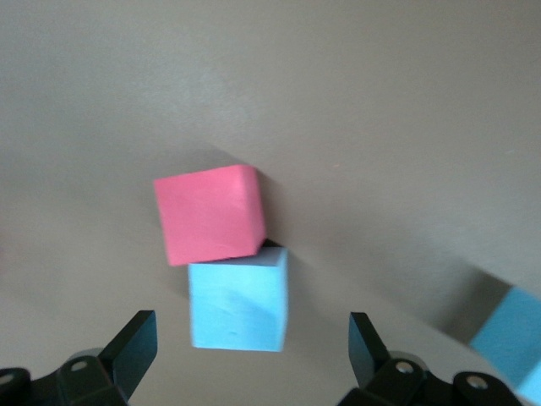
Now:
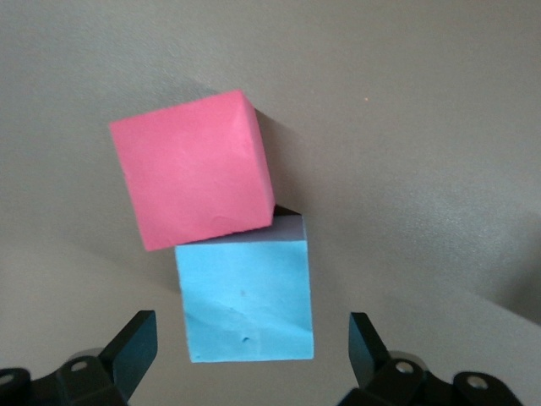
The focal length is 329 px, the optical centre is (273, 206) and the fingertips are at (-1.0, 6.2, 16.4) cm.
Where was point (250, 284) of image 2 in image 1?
[238, 294]
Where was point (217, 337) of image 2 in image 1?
[213, 330]
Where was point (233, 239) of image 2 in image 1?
[228, 262]
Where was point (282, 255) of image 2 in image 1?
[261, 275]
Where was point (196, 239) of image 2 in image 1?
[203, 260]
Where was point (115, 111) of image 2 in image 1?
[155, 162]
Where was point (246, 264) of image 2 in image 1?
[236, 280]
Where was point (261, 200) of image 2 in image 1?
[249, 237]
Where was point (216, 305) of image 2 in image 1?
[214, 307]
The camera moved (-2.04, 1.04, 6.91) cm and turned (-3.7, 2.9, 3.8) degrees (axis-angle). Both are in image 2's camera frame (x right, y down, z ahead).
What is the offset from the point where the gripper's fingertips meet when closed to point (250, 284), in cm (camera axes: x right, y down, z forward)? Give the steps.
Match in image 1: (238, 294)
Lens distortion: small
Corrected for the turn = (238, 294) rotated by (3.7, -2.9, -3.8) degrees = (227, 275)
Disparity in x = 227 − 250 = -23 px
Pixels from centre = 227 − 273 = -46 px
Depth = (focal length × move right − pixels from centre × move ahead) / disparity = (329 × (-2.04) − (-46) × 6.91) / (-23) = (-671.16 − (-317.86)) / (-23) = -353.3 / (-23) = 15.4 cm
Right of the camera = (x − centre x) × depth / focal length = (250 − 273) × 15.4 / 329 = -1.1 cm
Down from the camera = (y − centre y) × depth / focal length = (284 − 206) × 15.4 / 329 = 3.7 cm
From the fingertips = (right, down, depth) − fingertips = (-1.1, 3.7, 15.4) − (-1.0, 6.2, 16.4) = (-0.1, -2.5, -1.0) cm
Between the fingers? no
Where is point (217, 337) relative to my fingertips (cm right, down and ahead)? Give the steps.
Match in image 1: (213, 330)
Lens distortion: small
Corrected for the turn = (213, 330) rotated by (3.7, -2.9, -3.8) degrees = (205, 312)
Disparity in y = 312 − 337 = -25 px
Pixels from centre = 312 − 206 = 106 px
Depth = (focal length × move down − pixels from centre × move ahead) / disparity = (329 × 1.04 − 106 × 6.91) / (-25) = (342.16 − 732.46) / (-25) = -390.3 / (-25) = 15.6 cm
Right of the camera = (x − centre x) × depth / focal length = (217 − 273) × 15.6 / 329 = -2.7 cm
Down from the camera = (y − centre y) × depth / focal length = (337 − 206) × 15.6 / 329 = 6.2 cm
From the fingertips = (right, down, depth) − fingertips = (-2.7, 6.2, 15.6) − (-1.0, 6.2, 16.4) = (-1.7, 0.0, -0.8) cm
Between the fingers? yes
